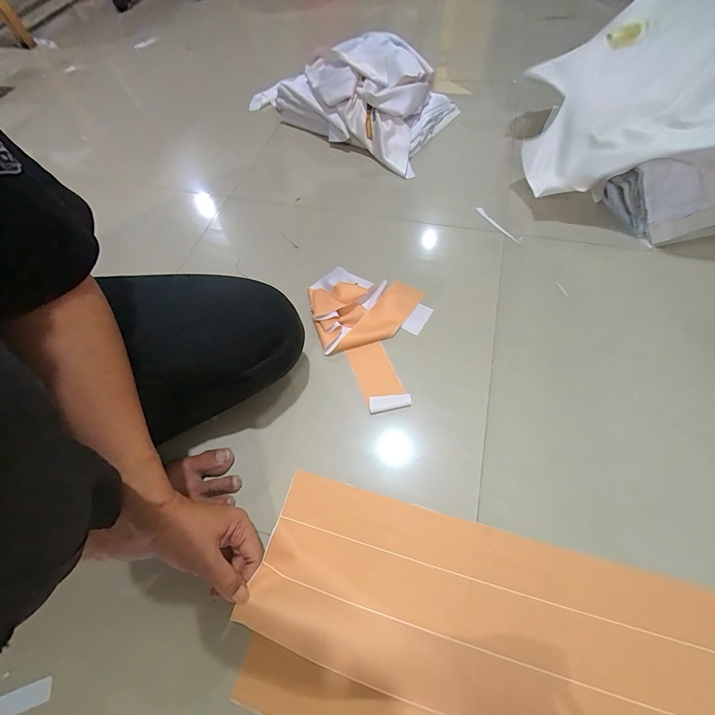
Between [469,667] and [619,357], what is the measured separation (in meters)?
0.54

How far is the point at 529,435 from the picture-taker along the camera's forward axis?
0.66 metres

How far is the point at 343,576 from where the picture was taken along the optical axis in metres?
0.38

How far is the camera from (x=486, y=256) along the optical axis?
641mm

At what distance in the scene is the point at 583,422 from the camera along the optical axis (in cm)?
62.4

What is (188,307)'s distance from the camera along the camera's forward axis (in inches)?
15.44

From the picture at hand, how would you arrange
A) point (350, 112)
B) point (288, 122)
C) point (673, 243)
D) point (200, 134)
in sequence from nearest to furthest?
1. point (673, 243)
2. point (350, 112)
3. point (288, 122)
4. point (200, 134)

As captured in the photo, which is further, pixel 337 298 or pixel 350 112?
pixel 350 112

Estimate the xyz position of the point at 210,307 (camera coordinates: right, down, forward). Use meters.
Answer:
(-0.182, -0.062, 0.404)

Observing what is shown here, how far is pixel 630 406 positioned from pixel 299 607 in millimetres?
631

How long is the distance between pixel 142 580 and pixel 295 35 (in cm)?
171.0

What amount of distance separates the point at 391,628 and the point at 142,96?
2379 mm

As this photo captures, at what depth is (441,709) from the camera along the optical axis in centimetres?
32.0

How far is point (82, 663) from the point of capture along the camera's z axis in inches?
14.26

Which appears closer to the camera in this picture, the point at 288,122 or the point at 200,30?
the point at 288,122

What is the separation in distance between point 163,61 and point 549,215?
193.8 cm

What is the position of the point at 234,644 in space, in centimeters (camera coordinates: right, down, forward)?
(-13.6, 31.8, 36.3)

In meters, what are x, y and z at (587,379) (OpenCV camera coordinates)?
(0.429, 0.041, 0.609)

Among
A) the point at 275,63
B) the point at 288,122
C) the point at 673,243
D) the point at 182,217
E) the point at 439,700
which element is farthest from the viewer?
the point at 182,217

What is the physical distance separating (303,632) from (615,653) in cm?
32.0

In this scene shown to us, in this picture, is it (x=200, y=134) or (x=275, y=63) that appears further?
(x=200, y=134)

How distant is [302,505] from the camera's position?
42.4 centimetres

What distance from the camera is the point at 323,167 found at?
0.83m
